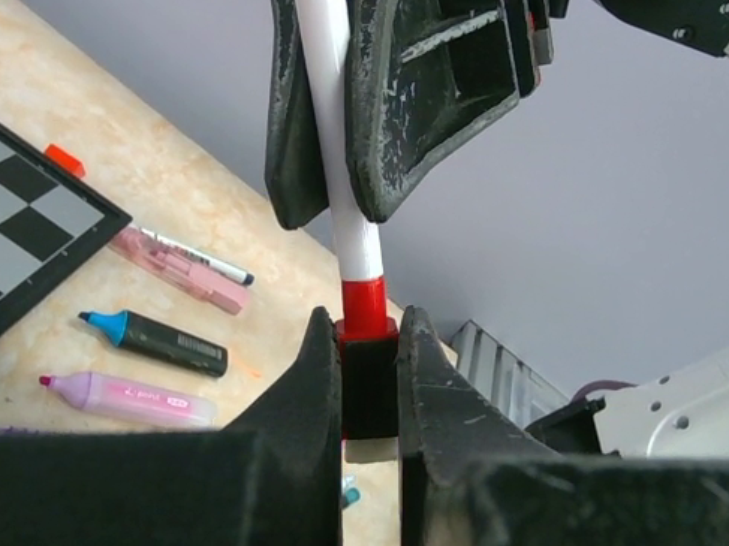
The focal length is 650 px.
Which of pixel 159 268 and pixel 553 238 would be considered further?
pixel 553 238

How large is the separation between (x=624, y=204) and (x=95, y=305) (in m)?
0.490

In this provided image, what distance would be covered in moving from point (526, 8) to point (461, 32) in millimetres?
27

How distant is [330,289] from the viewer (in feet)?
1.981

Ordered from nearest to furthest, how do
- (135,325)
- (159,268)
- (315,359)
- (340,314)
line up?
(315,359) → (135,325) → (159,268) → (340,314)

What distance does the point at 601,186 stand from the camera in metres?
0.632

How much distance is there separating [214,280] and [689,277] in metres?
0.470

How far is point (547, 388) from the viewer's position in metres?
0.733

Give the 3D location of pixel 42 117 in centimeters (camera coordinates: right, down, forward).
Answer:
(-25.8, -12.5, 51.7)

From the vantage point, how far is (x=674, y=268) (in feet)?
2.128

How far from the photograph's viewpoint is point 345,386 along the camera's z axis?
13.2 centimetres

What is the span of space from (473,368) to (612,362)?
0.170 m

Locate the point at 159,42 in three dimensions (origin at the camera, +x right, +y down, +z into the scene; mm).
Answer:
(-214, -241, 667)

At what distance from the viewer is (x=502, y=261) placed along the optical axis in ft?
2.260

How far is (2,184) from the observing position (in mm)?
414

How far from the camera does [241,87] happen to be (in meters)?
0.667

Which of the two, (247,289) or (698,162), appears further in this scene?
(698,162)

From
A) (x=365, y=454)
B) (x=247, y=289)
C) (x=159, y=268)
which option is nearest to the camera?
(x=365, y=454)

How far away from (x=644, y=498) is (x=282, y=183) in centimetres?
9.6

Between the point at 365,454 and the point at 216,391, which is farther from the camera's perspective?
the point at 216,391

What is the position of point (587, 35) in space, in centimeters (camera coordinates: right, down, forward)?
(20.4, -21.7, 57.3)

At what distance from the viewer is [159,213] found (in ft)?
1.728

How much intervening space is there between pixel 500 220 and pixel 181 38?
381 millimetres
